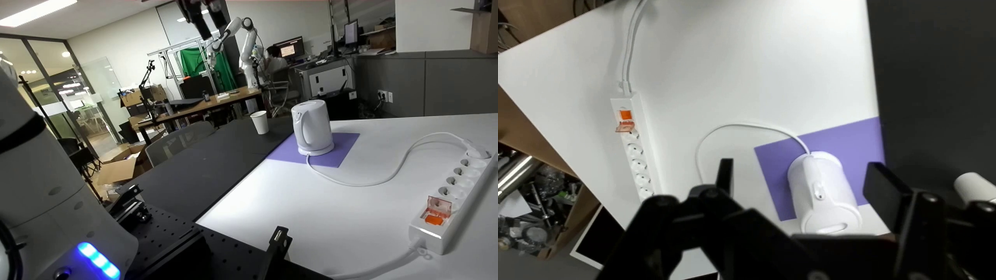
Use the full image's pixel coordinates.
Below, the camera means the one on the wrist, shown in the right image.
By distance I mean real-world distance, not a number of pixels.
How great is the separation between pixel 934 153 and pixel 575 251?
4.809ft

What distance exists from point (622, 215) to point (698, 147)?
1.083ft

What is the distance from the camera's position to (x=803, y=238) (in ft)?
0.314

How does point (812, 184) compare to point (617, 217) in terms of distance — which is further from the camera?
point (617, 217)

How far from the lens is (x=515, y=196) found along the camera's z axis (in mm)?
1095

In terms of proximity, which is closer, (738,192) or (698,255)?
(738,192)

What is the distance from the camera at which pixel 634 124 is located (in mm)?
636

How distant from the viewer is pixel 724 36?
0.567m

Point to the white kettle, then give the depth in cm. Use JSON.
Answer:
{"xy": [840, 186], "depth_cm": 59.3}

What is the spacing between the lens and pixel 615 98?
24.31 inches

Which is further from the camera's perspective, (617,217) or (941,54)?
(617,217)

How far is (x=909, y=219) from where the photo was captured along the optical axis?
97mm

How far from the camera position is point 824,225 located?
543 mm

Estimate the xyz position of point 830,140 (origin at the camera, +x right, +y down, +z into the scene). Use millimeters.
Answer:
(199, -2, 686)

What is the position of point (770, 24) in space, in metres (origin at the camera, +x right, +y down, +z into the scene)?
(0.045, -0.228, 0.554)

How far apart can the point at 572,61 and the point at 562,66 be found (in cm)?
2.6

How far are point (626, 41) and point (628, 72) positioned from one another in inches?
2.45

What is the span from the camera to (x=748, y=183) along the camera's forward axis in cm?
75.6
